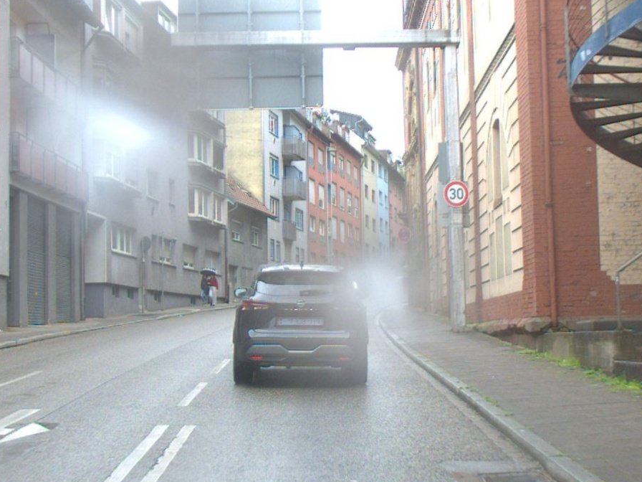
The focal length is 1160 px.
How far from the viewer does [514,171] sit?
72.7ft

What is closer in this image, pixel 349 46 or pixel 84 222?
pixel 349 46

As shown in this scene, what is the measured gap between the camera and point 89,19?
136 ft

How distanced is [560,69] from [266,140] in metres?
56.7

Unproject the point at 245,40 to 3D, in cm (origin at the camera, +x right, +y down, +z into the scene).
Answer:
(-179, -451, 2739)

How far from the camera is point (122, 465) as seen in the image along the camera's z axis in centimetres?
950

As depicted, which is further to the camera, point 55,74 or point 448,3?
point 55,74

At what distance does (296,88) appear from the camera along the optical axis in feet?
91.7

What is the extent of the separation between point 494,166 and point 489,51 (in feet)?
7.75

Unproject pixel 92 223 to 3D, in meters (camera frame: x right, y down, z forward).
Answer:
(-8.88, -0.66, 44.92)

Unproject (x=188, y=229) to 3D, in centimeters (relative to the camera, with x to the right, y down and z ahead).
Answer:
(-678, -58, 5897)

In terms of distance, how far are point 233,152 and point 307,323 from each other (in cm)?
6207

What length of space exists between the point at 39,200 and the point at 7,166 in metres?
3.47

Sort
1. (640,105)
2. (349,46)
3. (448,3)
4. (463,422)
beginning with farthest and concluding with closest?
(448,3), (349,46), (640,105), (463,422)

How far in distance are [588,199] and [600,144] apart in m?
1.41

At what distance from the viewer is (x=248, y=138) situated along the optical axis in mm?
76022

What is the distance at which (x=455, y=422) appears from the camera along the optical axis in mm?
12730

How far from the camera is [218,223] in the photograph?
63.5 meters

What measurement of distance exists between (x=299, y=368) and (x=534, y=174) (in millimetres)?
7005

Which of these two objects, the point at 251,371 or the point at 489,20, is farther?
the point at 489,20

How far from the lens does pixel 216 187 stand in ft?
211

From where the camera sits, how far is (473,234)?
28235mm

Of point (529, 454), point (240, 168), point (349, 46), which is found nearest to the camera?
point (529, 454)
